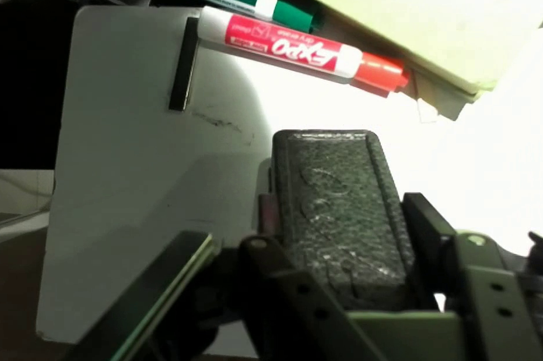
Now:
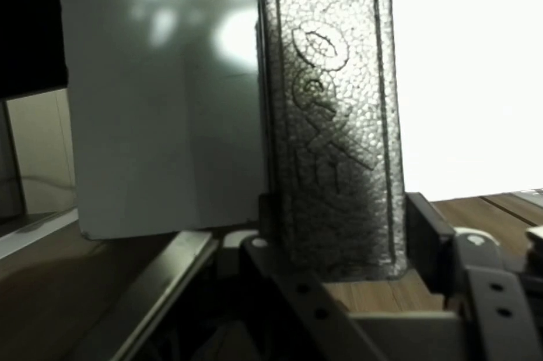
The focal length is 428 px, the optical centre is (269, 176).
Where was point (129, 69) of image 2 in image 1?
[109, 188]
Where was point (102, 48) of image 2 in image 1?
[89, 163]
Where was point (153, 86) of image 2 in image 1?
[127, 208]
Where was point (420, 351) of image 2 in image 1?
on the gripper
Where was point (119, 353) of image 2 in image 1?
on the gripper
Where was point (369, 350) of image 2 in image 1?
on the gripper
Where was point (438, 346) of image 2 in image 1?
on the gripper
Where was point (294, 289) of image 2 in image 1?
on the gripper
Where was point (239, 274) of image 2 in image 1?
on the gripper
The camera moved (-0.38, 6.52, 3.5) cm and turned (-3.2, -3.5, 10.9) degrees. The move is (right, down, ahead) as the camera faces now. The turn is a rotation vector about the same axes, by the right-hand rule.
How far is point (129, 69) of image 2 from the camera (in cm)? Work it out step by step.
In image 1: (109, 188)
Lens distortion: small
Without the rotation = (109, 188) rotated by (3.2, 3.5, -10.9) degrees = (141, 191)
Disparity in y = 191 - 69 = 122 px
Pixels from centre = 191 - 176 = 15 px
Depth = (focal length · move down - pixels from centre · move ahead) / disparity = (428 · 6.52 - 15 · 3.5) / 122 = (2790.56 - 52.5) / 122 = 2738.06 / 122 = 22.4 cm
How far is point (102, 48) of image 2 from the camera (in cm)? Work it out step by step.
In image 1: (89, 163)
Lens distortion: small
Without the rotation = (89, 163) rotated by (3.2, 3.5, -10.9) degrees = (117, 171)
Disparity in y = 171 - 48 = 123 px
Pixels from centre = 171 - 176 = -5 px
Depth = (focal length · move down - pixels from centre · move ahead) / disparity = (428 · 6.52 - (-5) · 3.5) / 123 = (2790.56 - (-17.5)) / 123 = 2808.06 / 123 = 22.8 cm
